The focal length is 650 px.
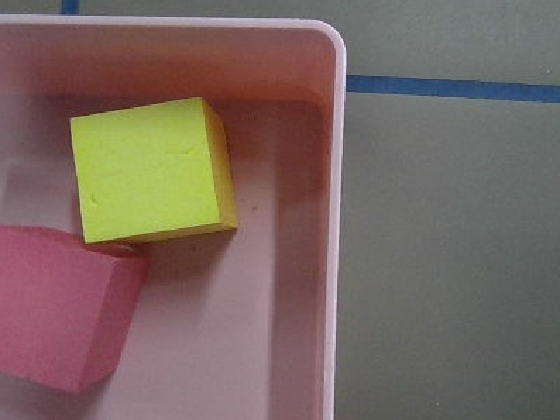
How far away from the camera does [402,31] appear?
0.36 m

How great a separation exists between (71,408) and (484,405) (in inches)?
8.79

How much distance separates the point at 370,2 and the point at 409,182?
106 millimetres

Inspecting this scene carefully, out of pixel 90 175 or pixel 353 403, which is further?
pixel 353 403

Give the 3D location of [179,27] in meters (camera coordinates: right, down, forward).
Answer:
(-0.041, -0.076, 0.272)

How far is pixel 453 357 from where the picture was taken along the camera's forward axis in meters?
0.35

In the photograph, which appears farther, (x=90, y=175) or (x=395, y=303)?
(x=395, y=303)

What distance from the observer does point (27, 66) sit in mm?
334

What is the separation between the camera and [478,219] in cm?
35.5

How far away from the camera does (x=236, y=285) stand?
363 millimetres

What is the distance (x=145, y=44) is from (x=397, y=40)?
147mm

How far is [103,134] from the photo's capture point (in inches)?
12.38

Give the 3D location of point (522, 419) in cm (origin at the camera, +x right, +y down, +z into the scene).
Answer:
(13.1, 11.4, 34.7)

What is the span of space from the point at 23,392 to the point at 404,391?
206mm

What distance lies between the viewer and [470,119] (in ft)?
1.18

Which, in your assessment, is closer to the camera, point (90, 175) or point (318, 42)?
point (318, 42)

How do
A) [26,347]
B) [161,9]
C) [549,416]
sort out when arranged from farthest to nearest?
[161,9] → [549,416] → [26,347]

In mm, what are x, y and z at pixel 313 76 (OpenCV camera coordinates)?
(17, -66, 321)

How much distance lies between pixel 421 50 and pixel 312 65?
89mm

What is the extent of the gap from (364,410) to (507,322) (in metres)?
0.09

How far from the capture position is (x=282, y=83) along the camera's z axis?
33.8 centimetres

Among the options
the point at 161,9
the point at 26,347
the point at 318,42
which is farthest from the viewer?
the point at 161,9

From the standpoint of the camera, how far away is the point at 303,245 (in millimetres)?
360
